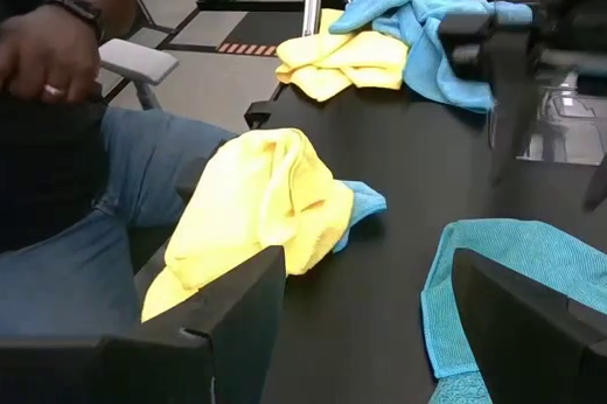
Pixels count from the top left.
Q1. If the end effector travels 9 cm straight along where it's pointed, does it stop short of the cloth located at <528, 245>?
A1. Yep

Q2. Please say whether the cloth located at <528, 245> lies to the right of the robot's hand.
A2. Yep

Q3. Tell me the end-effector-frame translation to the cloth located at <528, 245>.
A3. Right 15.3 cm, down 9.8 cm, forward 18.9 cm

